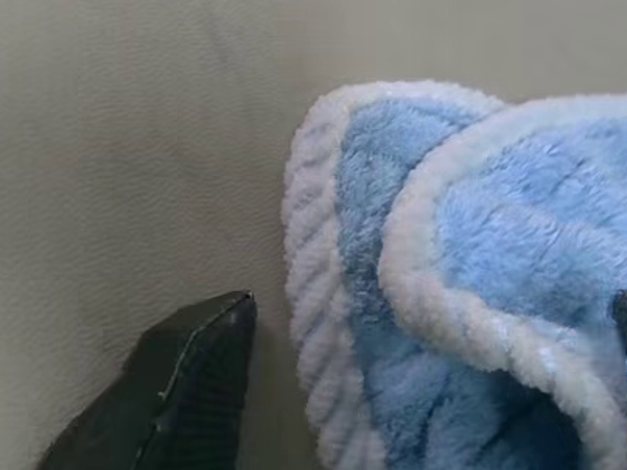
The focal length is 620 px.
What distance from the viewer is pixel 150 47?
10.7 cm

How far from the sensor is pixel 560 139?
113 mm

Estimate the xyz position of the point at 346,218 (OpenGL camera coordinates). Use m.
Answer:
(0.006, 0.003, -0.101)

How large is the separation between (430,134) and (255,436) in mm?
60

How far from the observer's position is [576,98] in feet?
0.41

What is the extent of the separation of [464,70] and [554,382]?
7.4 centimetres

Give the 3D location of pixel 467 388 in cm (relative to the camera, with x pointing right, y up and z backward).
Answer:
(2.4, -2.4, -9.4)

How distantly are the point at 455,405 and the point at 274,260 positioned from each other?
38mm

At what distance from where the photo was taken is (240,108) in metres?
0.11

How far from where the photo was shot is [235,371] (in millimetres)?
84

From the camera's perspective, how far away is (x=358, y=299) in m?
0.10

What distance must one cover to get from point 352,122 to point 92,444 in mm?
65

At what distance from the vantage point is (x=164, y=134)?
10.4 centimetres

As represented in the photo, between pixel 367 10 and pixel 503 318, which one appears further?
pixel 367 10

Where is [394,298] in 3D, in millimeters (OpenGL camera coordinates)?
(12, -9, -89)

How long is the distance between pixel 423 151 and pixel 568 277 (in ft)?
0.11

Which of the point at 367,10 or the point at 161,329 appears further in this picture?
the point at 367,10

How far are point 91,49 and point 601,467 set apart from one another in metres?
0.10

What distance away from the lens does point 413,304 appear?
0.09m

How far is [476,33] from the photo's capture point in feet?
0.45
